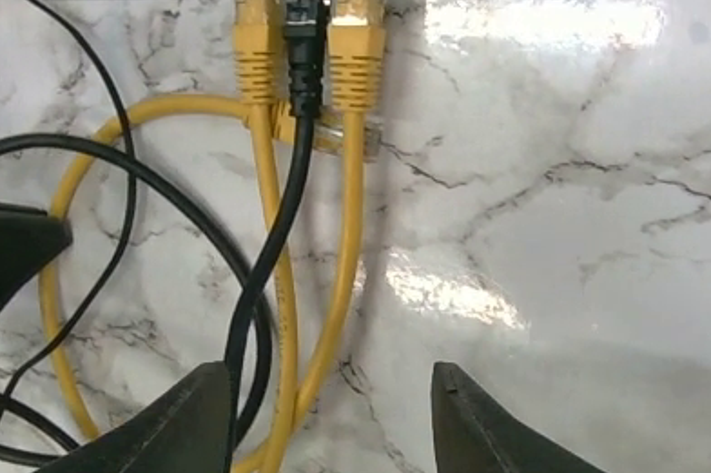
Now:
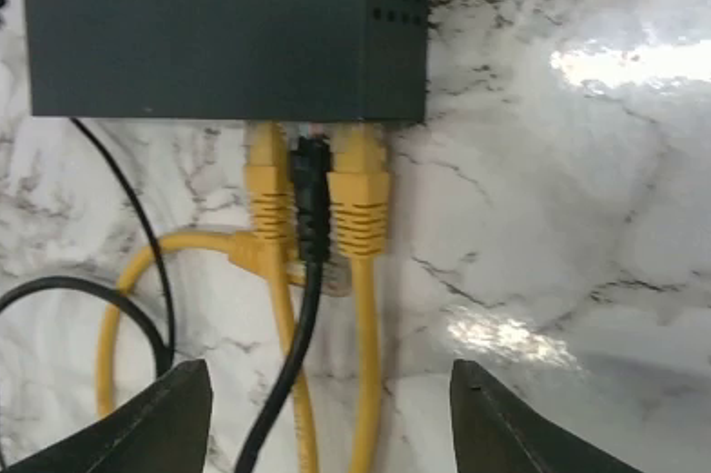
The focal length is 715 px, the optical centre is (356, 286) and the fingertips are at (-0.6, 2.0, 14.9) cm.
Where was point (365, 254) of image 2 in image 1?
[360, 106]
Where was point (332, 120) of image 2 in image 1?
out of view
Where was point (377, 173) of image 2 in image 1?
[377, 27]
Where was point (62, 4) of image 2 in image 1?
out of view
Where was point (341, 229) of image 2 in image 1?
[338, 82]
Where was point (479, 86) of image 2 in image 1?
out of view
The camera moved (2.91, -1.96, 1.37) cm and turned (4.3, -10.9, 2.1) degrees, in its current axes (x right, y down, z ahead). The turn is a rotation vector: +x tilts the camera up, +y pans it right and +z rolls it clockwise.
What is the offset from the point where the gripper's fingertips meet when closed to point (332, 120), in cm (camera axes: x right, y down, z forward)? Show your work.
Match in image 1: out of view, so can't triangulate
Depth ≈ 16.6 cm
Right of the camera = (x − centre x) × depth ÷ focal length = (332 − 356) × 16.6 ÷ 715 = -0.6 cm
Down from the camera = (y − centre y) × depth ÷ focal length = (120 − 286) × 16.6 ÷ 715 = -3.9 cm
Offset = (right, down, depth) − fingertips = (-0.6, -3.9, 16.6) − (-0.6, 2.0, 14.9) = (0.0, -5.9, 1.7) cm
Would closing now pinch that exact spot? no
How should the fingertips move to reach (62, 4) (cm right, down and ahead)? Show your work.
Match in image 1: out of view, so can't triangulate
Depth ≈ 23.2 cm
Right of the camera ≈ -9.7 cm
Down from the camera ≈ -9.3 cm
Offset = (right, down, depth) − fingertips = (-9.7, -9.3, 23.2) − (-0.6, 2.0, 14.9) = (-9.1, -11.3, 8.3) cm
Would closing now pinch that exact spot? no
